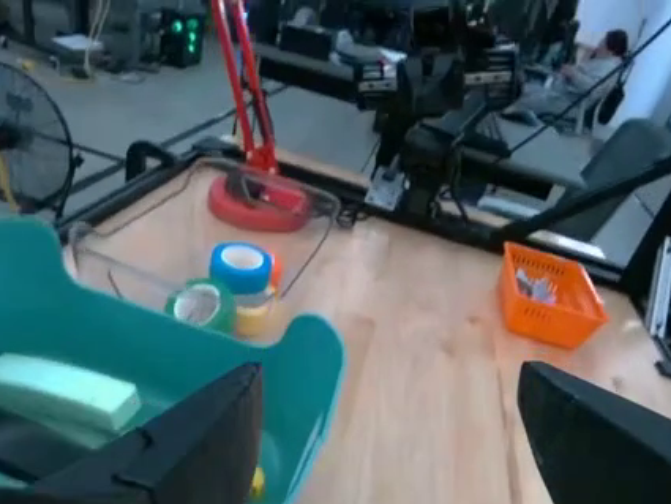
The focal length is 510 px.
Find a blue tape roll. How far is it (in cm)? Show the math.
Position in the image: (240, 261)
Edge pixels: (210, 267), (270, 267)
Size in the image = 270 − 210 = 60 px
Physical size ≈ 5.8 cm
Distance from the camera = focal length × physical size / size in the image = 510 × 5.8 / 60 = 49.3 cm
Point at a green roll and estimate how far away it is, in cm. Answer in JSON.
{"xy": [202, 305], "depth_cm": 44.4}
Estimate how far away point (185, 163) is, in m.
0.77
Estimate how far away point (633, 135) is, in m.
1.37
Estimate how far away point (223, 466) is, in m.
0.08
